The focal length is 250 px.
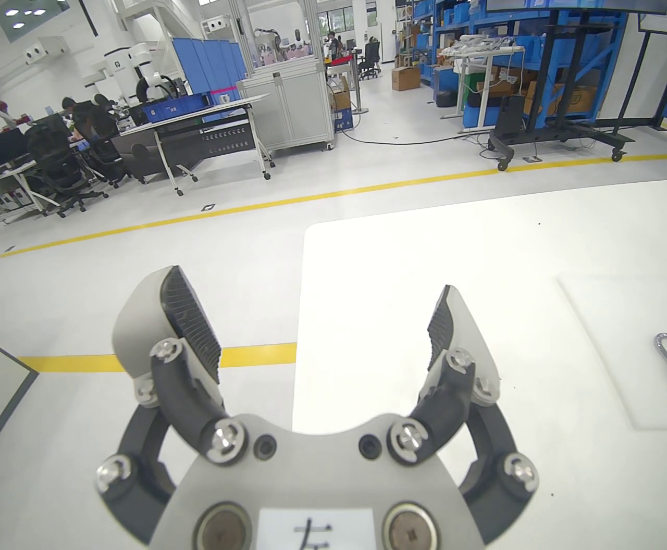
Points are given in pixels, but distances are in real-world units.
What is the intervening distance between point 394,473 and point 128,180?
4438mm

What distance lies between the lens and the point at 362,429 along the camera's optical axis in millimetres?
65

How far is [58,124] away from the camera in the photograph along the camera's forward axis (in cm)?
253.7

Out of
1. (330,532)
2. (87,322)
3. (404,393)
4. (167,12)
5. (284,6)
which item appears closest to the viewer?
(330,532)

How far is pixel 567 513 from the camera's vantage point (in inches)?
6.83

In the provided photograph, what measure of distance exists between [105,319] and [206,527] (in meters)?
1.933

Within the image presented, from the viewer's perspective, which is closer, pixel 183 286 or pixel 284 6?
pixel 183 286

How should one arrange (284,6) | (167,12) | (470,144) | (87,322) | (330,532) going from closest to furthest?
(330,532) → (87,322) → (470,144) → (284,6) → (167,12)

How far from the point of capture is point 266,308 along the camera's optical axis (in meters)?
1.304

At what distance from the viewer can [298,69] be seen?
2.358m

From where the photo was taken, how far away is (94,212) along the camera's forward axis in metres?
2.697

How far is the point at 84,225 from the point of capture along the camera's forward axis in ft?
8.161

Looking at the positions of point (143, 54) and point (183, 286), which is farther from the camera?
point (143, 54)

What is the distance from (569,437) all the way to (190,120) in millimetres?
2969

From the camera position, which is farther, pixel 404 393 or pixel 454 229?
pixel 454 229

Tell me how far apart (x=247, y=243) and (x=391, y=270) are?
1514 millimetres

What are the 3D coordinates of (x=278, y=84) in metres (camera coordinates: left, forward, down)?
(0.465, 2.429, -1.909)

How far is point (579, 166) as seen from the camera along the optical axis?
1729mm

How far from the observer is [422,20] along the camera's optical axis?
3833 mm

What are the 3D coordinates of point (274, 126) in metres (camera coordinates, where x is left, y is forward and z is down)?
(0.555, 2.700, -1.632)

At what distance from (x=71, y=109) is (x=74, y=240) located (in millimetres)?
1771

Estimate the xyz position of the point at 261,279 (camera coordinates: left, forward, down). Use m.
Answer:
(0.368, 1.463, 0.026)

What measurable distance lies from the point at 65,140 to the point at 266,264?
3066 mm
